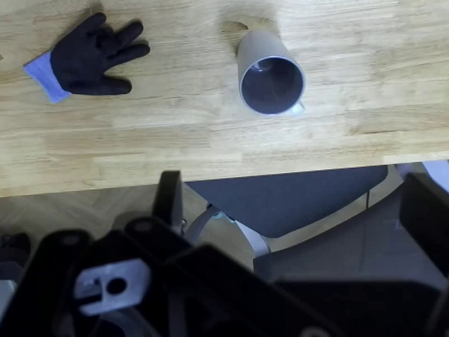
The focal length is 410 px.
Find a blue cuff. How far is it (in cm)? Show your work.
Position in the image: (48, 77)
Edges: (36, 58), (58, 102)
Span in the image = sqrt((58 - 36)**2 + (102 - 58)**2) = 49 px
True span ~ 7.4 cm
Distance = focal length * true span / span in the image = 410 * 7.4 / 49 = 61.9 cm
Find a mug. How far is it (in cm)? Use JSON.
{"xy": [253, 48], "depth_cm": 54.8}
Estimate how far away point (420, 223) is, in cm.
14.5
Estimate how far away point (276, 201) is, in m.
1.077
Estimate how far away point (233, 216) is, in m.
1.099
